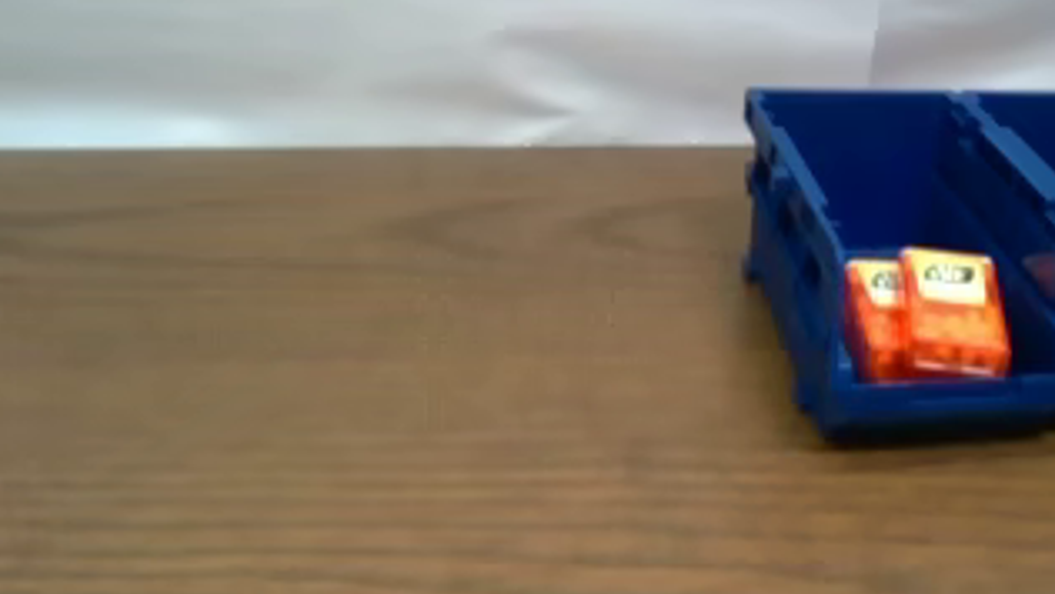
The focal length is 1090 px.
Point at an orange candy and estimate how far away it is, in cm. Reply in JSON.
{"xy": [953, 288], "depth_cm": 40.3}
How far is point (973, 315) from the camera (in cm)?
39.6
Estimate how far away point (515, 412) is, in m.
0.405
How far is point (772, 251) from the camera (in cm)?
45.6
